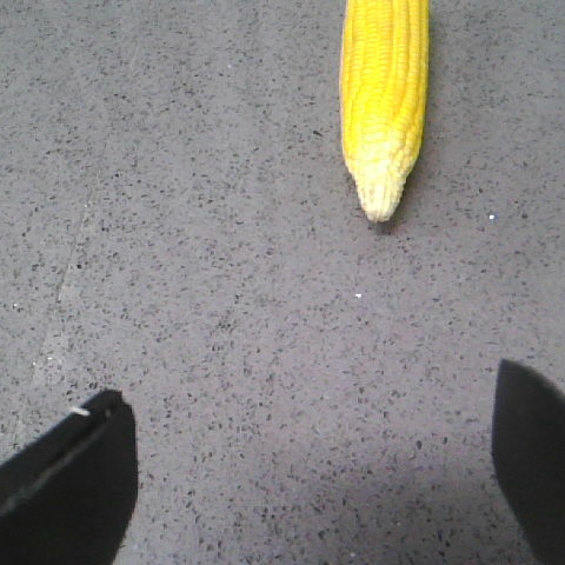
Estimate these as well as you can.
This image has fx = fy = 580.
Input: What's the approach distance from the fingertips to the corn at pixel (385,38)?
Output: 252 millimeters
Input: left/right distance from the fingertips to the corn at pixel (385,38)
Output: right by 39 millimeters
Input: Based on the hand-eye camera, up or down to aim at the corn at pixel (385,38)?
Output: up
